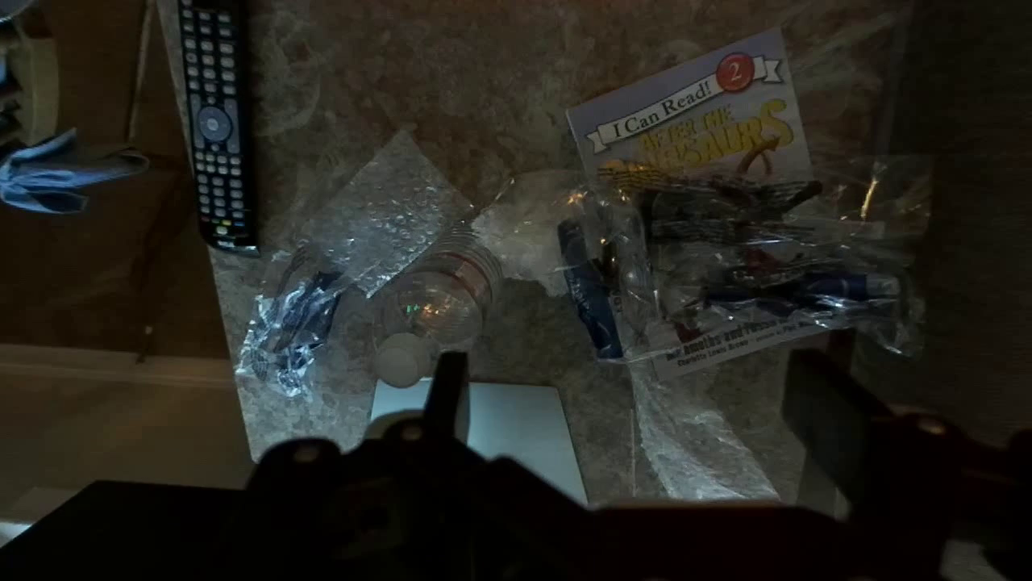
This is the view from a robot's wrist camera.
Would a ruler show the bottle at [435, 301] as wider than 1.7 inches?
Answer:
yes
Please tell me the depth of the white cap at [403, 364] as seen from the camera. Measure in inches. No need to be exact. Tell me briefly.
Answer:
About 12 inches.
